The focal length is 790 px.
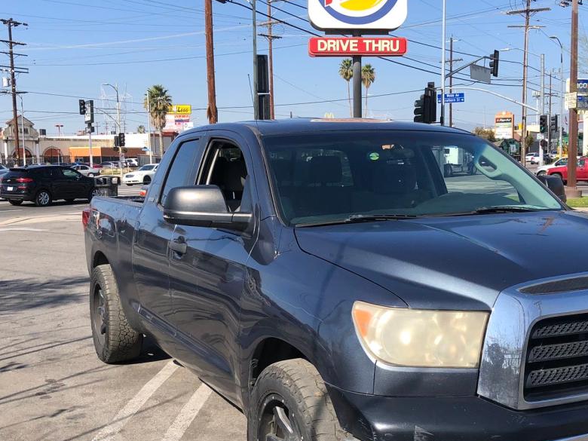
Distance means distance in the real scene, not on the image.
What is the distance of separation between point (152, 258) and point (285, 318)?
207 cm

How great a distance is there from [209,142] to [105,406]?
199 centimetres

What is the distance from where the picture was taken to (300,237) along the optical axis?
3.47 metres

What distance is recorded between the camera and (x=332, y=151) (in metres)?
4.23

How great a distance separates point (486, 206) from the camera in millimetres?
4020

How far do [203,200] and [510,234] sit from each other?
146 cm

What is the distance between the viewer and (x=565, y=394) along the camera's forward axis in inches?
105

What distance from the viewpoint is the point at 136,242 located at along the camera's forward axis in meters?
5.43

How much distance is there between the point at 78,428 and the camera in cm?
504

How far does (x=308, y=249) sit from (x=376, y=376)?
82cm

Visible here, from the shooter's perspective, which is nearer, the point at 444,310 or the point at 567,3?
the point at 444,310

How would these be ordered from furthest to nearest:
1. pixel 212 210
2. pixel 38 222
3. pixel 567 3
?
pixel 567 3 → pixel 38 222 → pixel 212 210

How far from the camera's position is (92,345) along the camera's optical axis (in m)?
7.30

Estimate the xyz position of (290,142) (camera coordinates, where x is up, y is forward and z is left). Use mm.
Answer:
(412, 4246, 15)

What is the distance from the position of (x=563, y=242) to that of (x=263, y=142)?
5.62 ft

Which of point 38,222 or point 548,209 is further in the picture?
point 38,222

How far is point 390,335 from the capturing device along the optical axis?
2.70 m

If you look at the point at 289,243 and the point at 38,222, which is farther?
the point at 38,222

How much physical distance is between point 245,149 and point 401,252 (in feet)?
4.91

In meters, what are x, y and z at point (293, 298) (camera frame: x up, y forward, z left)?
(-0.31, 3.18, 0.00)

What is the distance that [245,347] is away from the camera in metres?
3.56

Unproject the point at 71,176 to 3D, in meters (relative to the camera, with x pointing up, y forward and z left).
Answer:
(1.76, 32.99, 8.97)

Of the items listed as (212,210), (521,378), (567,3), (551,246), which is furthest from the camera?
(567,3)
